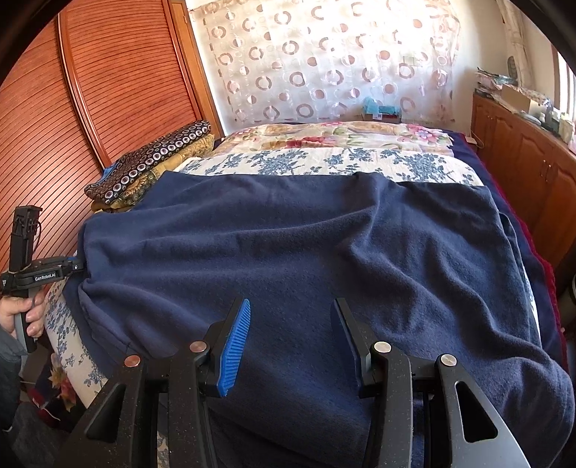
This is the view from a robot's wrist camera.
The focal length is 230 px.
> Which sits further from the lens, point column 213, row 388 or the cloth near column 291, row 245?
the cloth near column 291, row 245
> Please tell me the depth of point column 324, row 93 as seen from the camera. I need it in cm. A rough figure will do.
about 170 cm
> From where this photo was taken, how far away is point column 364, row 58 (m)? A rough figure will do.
about 1.39 m
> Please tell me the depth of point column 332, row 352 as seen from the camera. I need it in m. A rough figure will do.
about 0.12 m
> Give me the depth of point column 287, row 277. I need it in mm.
about 170 mm
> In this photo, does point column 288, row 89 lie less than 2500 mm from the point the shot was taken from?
yes
